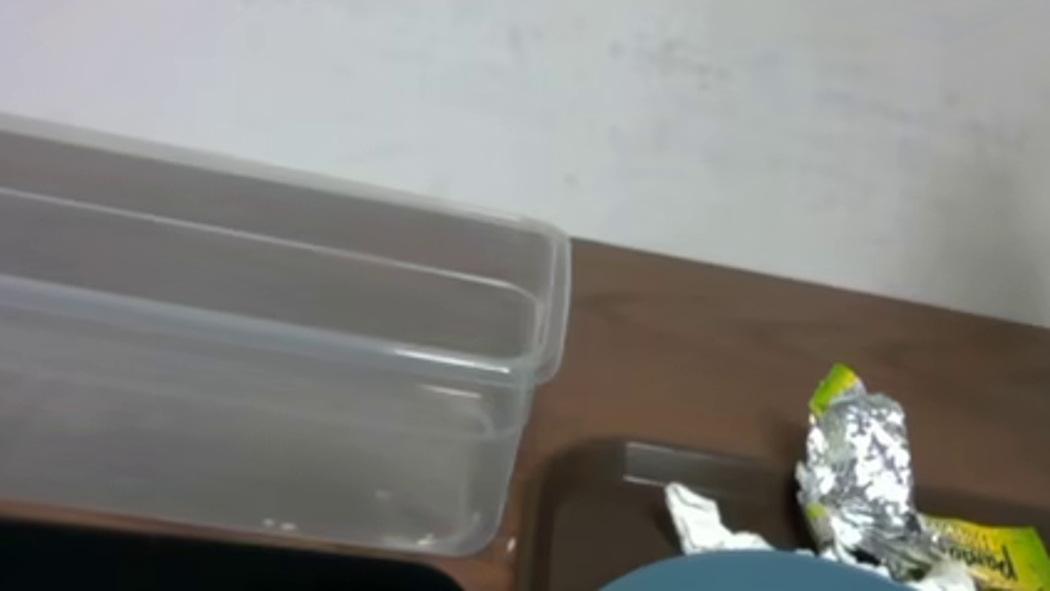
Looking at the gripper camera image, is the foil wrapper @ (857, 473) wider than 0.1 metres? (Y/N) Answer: N
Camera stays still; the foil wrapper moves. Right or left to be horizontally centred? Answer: Left
